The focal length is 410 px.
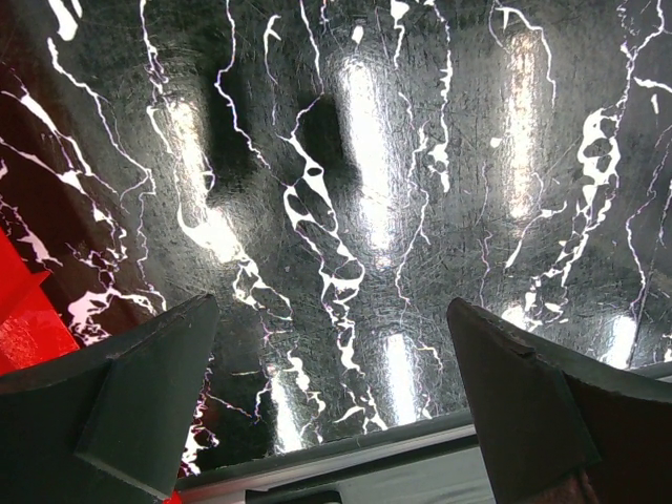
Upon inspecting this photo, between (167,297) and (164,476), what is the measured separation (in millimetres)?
135

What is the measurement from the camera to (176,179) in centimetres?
20.0

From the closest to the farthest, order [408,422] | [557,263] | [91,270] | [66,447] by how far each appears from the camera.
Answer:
[66,447], [91,270], [557,263], [408,422]

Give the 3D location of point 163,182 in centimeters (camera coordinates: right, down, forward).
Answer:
(-8.6, -3.6, 20.0)

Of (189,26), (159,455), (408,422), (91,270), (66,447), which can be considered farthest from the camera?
(408,422)

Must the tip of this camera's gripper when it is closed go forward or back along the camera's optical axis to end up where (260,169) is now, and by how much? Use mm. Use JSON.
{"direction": "forward", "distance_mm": 55}

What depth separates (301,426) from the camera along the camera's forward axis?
0.942 feet

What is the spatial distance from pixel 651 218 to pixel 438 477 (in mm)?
246

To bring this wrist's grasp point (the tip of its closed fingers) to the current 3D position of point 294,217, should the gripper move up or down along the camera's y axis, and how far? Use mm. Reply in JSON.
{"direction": "up", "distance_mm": 39}

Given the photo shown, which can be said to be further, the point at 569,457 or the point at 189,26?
the point at 189,26

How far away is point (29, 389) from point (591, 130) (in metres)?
0.26

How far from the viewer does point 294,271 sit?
23.2 cm

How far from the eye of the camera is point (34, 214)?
197mm

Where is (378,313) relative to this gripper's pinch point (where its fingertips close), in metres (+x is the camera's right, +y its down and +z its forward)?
(0.027, 0.016, 0.104)

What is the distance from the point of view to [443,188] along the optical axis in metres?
0.22

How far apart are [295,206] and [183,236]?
0.06 m

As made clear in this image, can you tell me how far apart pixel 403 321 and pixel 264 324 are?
0.09 meters

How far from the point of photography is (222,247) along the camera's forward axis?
219mm

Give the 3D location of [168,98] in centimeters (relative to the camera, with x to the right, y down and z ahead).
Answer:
(-7.7, -7.1, 18.4)

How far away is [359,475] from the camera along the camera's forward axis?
0.32 m

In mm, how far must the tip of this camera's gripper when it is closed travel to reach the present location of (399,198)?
95

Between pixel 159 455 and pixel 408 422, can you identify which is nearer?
pixel 159 455

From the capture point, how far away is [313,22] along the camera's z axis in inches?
7.06

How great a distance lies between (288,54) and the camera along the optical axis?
18.4 centimetres

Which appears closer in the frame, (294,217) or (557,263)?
(294,217)

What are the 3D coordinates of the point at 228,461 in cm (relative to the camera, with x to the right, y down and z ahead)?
(-7.9, 14.8, 29.2)

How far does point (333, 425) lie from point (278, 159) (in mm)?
193
